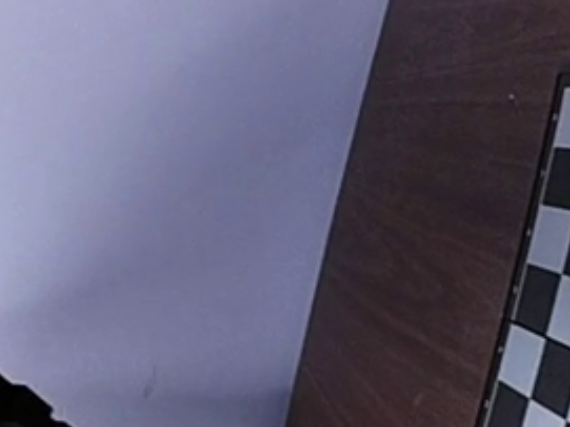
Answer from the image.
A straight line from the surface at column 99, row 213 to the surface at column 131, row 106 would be 110 millimeters long.
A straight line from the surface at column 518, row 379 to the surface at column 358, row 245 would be 298 millimeters long.
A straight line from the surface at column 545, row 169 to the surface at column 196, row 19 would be 449 millimeters long.
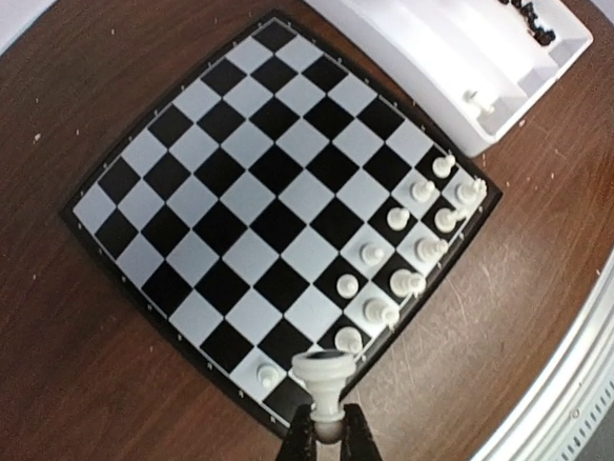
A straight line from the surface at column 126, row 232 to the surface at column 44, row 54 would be 267 millimeters long.
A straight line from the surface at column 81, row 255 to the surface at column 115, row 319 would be 65 millimeters long.
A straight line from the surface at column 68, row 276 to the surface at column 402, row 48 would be 356 millimeters long.
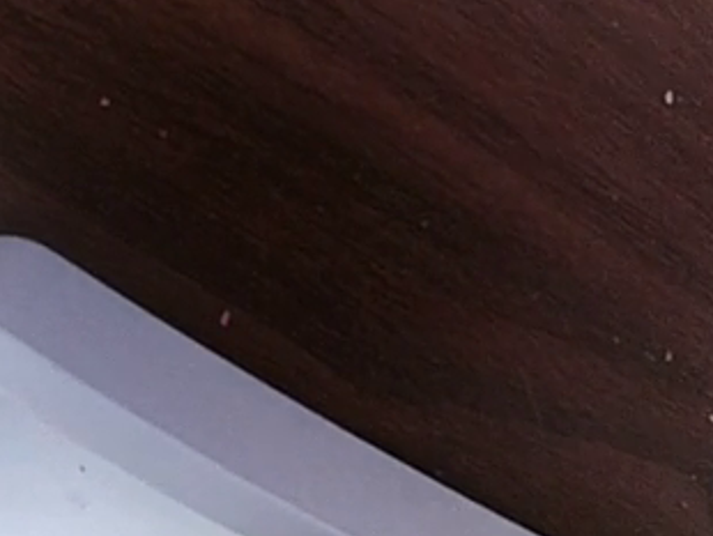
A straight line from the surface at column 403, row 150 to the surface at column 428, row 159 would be 4 millimeters long.
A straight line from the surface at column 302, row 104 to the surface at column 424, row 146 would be 19 millimeters long.
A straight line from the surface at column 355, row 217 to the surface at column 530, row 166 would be 29 millimeters long.
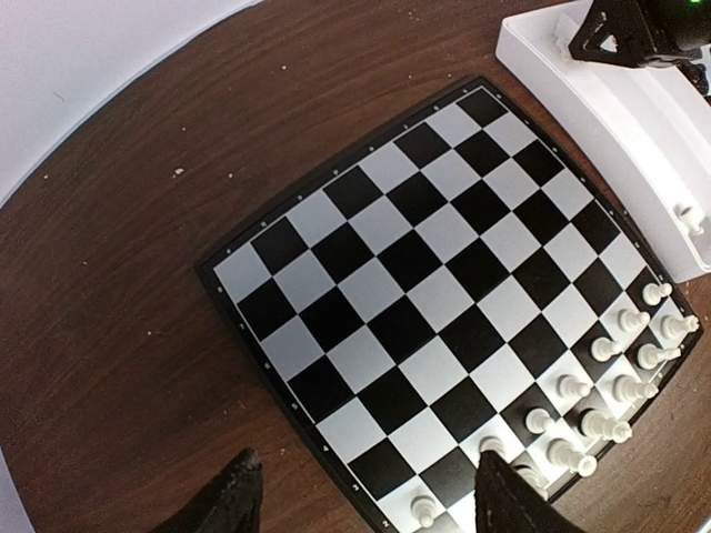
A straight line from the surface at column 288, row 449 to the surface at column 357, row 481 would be 54 millimeters long.
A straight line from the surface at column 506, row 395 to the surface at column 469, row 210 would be 125 millimeters long.
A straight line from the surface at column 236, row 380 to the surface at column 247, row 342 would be 34 millimeters long.
